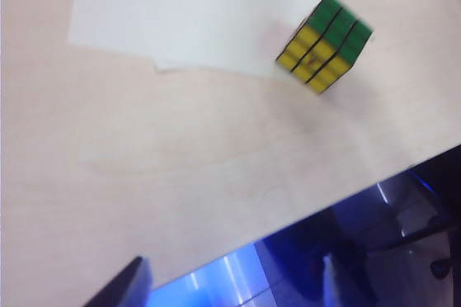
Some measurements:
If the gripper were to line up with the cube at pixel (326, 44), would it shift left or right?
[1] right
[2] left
1
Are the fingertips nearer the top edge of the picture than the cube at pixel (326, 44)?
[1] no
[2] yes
1
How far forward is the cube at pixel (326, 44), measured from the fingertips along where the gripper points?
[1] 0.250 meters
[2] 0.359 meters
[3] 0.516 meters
1
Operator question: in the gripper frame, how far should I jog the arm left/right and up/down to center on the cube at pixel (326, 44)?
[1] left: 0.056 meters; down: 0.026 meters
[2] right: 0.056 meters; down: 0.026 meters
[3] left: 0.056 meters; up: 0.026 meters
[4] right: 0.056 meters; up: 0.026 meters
2
